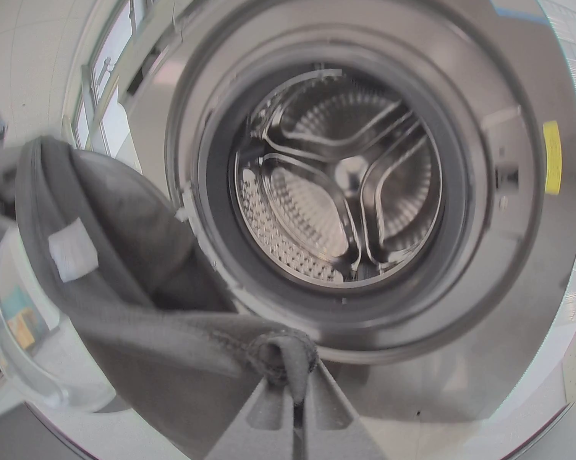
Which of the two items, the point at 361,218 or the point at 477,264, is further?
the point at 361,218

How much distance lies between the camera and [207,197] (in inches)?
10.75

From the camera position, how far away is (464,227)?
14.0cm

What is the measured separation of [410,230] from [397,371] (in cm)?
32.3

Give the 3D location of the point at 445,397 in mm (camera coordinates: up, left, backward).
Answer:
(-269, -258, -199)

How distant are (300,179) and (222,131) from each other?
0.306m

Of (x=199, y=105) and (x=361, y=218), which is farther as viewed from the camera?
(x=361, y=218)

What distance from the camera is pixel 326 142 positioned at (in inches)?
17.43

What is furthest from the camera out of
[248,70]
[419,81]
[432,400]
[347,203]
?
[347,203]

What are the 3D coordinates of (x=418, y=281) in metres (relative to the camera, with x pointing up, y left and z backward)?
(-0.052, -0.137, -0.180)

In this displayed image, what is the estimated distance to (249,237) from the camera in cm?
34.6

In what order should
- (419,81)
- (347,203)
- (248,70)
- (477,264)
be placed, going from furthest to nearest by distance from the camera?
(347,203) > (248,70) > (477,264) > (419,81)

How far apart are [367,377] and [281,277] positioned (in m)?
0.224

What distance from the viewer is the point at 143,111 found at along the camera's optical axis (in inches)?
10.43

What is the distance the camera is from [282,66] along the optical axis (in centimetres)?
16.0

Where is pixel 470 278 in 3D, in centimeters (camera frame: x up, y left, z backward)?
(-4.4, -18.1, -14.9)

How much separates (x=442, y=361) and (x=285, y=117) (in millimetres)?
595

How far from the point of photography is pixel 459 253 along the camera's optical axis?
0.487ft

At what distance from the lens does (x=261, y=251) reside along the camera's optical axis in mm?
353

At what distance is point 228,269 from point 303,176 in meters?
0.309

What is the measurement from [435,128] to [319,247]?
0.446 metres

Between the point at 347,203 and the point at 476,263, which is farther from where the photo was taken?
the point at 347,203

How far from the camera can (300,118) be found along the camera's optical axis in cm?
47.6
